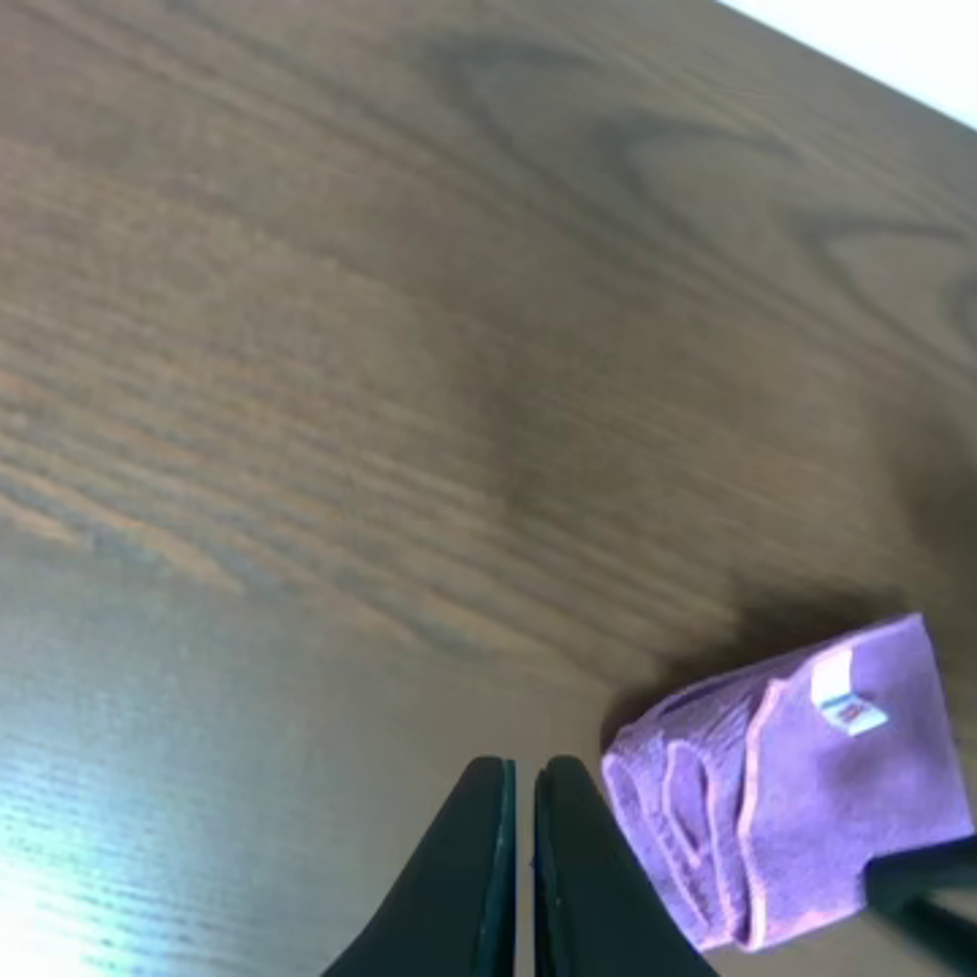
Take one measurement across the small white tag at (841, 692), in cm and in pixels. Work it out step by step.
Physical span ≈ 3.6 cm
Opposite edges: (822, 653), (860, 731)
Span in pixels = √((860 - 822)² + (731 - 653)²) = 87 px
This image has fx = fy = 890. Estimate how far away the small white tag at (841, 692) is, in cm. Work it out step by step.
Depth = focal length × physical span / span in pixels = 890 × 3.6 / 87 = 36.8 cm
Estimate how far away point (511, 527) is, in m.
0.381
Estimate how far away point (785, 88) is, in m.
0.455
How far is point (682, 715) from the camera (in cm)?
36.3
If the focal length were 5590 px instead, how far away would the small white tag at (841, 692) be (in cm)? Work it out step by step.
Depth = focal length × physical span / span in pixels = 5590 × 3.6 / 87 = 231.3 cm
